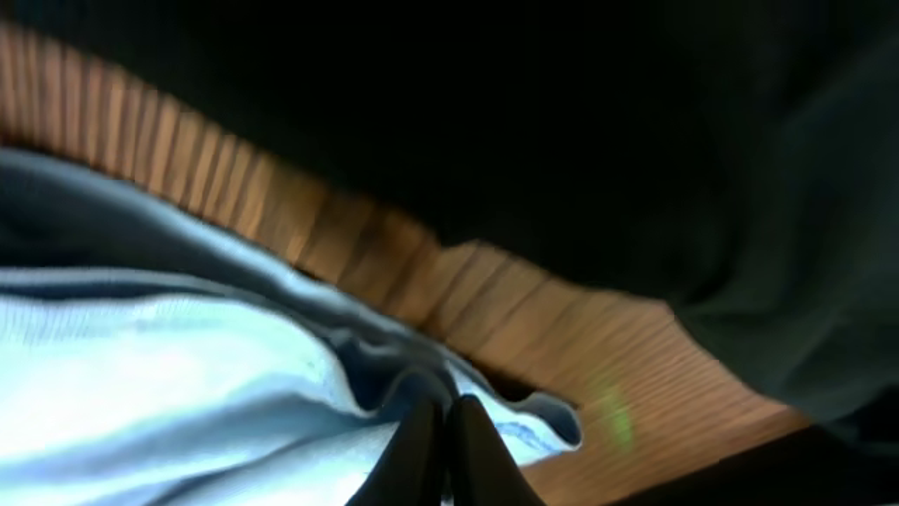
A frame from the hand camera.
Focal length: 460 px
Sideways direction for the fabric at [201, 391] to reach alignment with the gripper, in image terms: right.
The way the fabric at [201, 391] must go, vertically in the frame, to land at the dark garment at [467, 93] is up.
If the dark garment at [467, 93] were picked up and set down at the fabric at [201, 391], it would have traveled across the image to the left.
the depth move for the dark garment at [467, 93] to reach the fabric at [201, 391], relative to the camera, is farther
